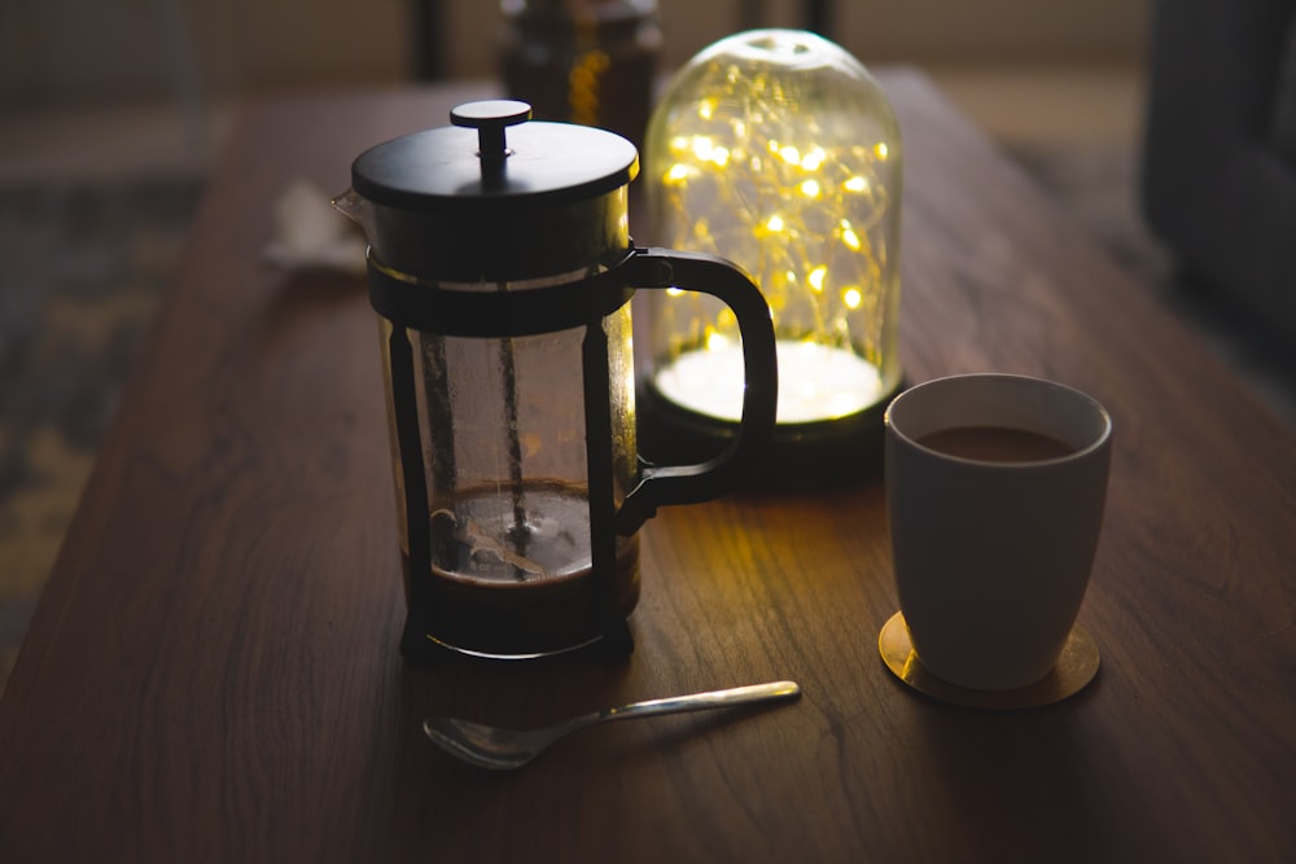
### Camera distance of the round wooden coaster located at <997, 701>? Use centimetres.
78.1 centimetres.

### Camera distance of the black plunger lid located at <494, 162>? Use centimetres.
73.7 centimetres.

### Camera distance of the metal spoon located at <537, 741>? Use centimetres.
76.5 centimetres.

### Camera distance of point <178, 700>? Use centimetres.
79.7 centimetres.

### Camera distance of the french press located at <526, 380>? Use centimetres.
78.5 centimetres.

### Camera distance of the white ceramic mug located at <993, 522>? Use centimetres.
73.6 centimetres.

